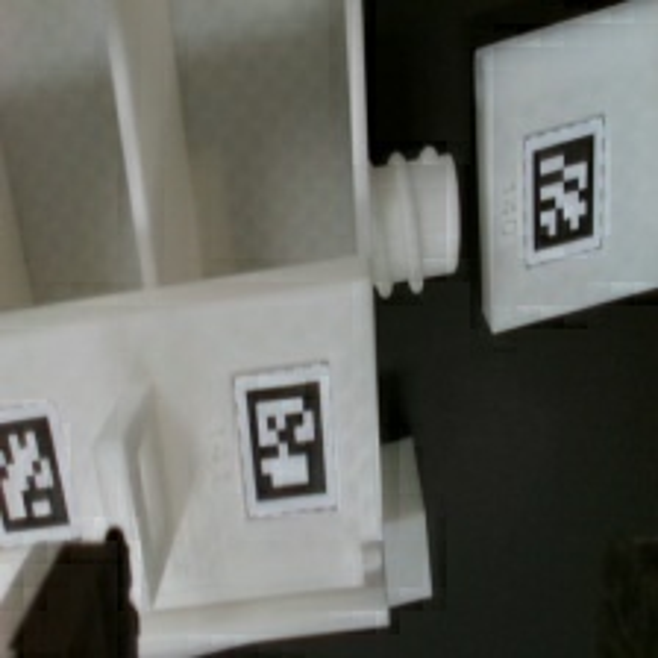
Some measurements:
Operator: Distance of the spot at pixel (506, 477) from the lens? Answer in a sentence.
Robot: The camera is 192mm from the spot at pixel (506, 477).
Operator: Let me know the depth of the spot at pixel (356, 453). Answer in a sentence.
Robot: The spot at pixel (356, 453) sits about 124mm away.
Operator: Which has the larger depth value, the spot at pixel (242, 224) or the spot at pixel (98, 527)? Tell me briefly.
Robot: The spot at pixel (242, 224), by depth.
Operator: i need the depth for the spot at pixel (80, 421)
Answer in a sentence.
Robot: That's 125mm.
Operator: Estimate how far the spot at pixel (98, 527) lies from the spot at pixel (356, 453) in the physical scene. Tell me briefly.
Robot: ~75mm
Operator: Between the spot at pixel (398, 248) and the spot at pixel (362, 374), how far is it? Tell me briefly.
Robot: Looks like 25mm.
Operator: How far back from the lens is the spot at pixel (362, 374)? Tell me briefly.
Robot: Estimated at 119mm.
Operator: 300mm — is the spot at pixel (398, 248) closer than that to the camera? Write 1 for yes and 0 for no.
Robot: 1
